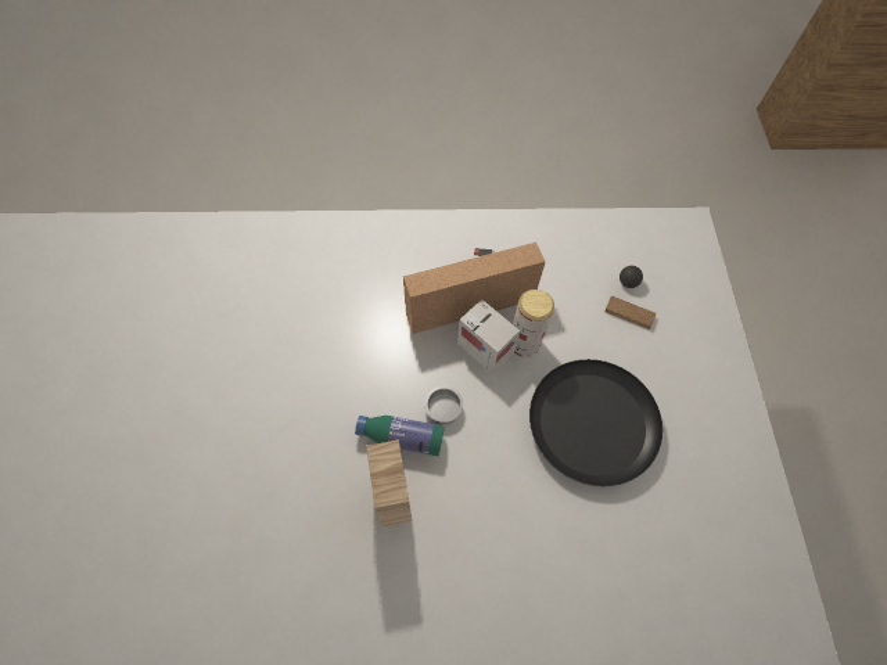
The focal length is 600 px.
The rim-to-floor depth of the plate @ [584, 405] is 2 centimeters.
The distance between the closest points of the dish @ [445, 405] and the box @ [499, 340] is 7 centimeters.
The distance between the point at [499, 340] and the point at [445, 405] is 14 centimeters.
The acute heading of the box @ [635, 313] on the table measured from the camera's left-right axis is 25°.
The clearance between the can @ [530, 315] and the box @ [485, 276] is 5 centimeters.
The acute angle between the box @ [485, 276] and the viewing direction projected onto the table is 70°.
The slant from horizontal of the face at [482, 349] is 89°.
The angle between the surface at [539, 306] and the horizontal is 0°.
